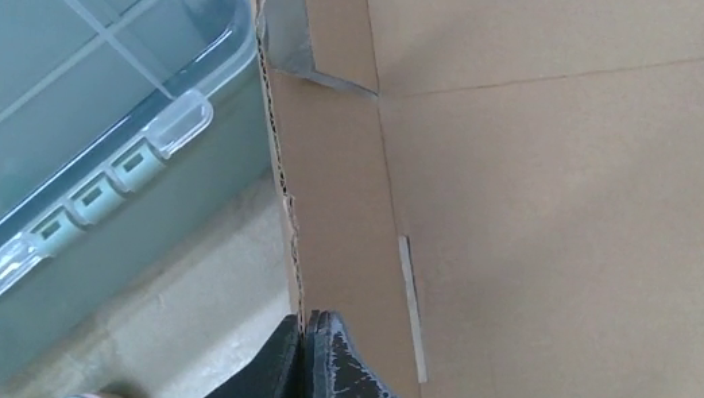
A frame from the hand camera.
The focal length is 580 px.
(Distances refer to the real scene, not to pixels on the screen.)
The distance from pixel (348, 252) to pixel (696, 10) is 18.8 cm.
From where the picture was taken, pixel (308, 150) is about 19.2 cm away.
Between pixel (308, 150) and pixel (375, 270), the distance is 5.7 cm.
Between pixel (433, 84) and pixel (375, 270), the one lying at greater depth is pixel (433, 84).
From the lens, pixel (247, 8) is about 22.5 cm away.
